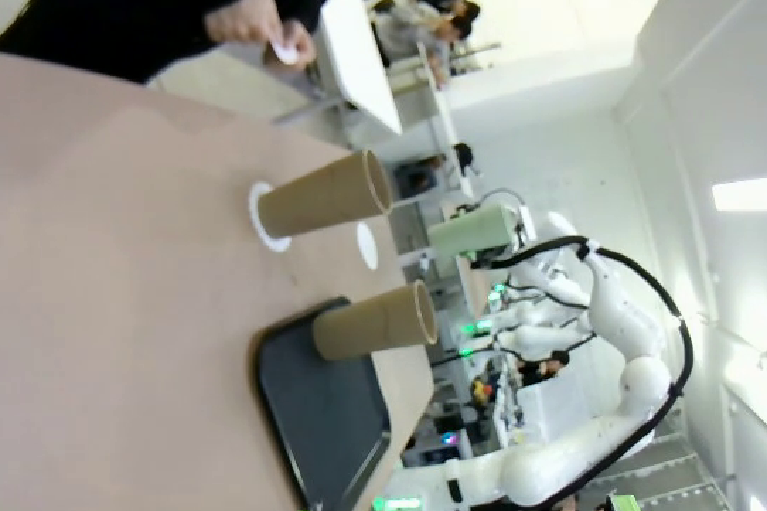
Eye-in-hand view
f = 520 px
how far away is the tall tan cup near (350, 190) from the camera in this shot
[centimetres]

59.0 cm

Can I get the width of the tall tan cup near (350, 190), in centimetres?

7.1 cm

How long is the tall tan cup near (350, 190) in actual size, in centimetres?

17.3 cm

